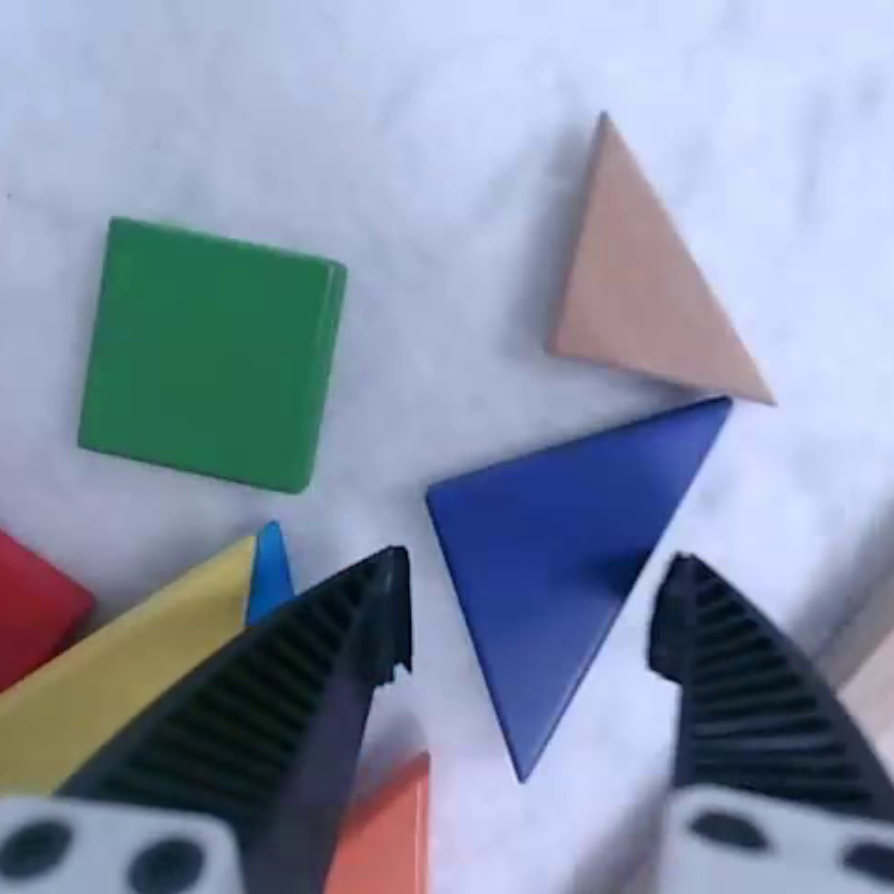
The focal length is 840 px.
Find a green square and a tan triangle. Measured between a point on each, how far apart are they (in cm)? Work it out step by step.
Green square: pixel (209, 356), depth ~ 12.3 cm
Tan triangle: pixel (637, 287), depth ~ 11.9 cm
Offset in the image plane ~ 6.3 cm
Depth offset = 12.3 - 11.9 = 0.4 cm
Distance = sqrt(offset in the image plane**2 + depth offset**2) = sqrt(6.3**2 + 0.4**2) = 6.3 cm
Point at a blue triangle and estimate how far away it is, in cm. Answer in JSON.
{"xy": [568, 524], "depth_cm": 12.9}
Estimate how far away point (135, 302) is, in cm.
12.2
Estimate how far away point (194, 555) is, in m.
0.135
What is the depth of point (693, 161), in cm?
12.3
